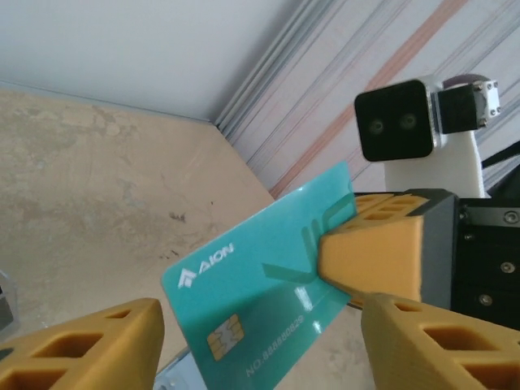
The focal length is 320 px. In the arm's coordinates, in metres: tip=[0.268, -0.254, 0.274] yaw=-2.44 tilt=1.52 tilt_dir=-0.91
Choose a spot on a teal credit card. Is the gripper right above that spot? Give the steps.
Teal credit card: at (260, 280)
Going straight down, the gripper lands at: (259, 308)
Gap right in the picture ≈ -0.003 m
Gap up in the picture ≈ 0.006 m
Picture right, in the arm's axes = (cos(yaw), sin(yaw)) = (cos(-2.44), sin(-2.44)) = (-0.764, -0.645)
Picture up, in the arm's axes = (-sin(yaw), cos(yaw)) = (0.645, -0.764)
Move = gap right × picture right + gap up × picture up = -0.003 × (-0.764, -0.645) + 0.006 × (0.645, -0.764) = (0.006, -0.003) m
Target = tip + move = (0.268, -0.254) + (0.006, -0.003) = (0.274, -0.257) m
Distance to move = √(0.006² + (-0.003)²) = 0.007 m
Lined up (within 0.02 m)? 0.007 < 0.02, so yes
